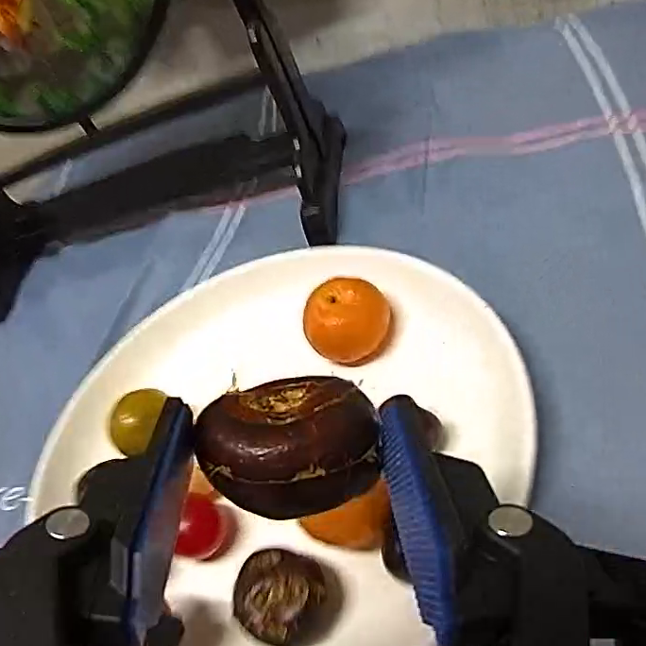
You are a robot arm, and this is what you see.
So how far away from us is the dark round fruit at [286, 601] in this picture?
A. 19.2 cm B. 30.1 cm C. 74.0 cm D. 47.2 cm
A

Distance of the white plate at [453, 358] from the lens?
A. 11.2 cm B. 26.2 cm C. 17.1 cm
B

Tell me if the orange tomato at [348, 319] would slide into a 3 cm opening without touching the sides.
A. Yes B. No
B

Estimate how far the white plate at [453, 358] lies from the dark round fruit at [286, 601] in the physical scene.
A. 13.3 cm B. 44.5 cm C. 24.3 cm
A

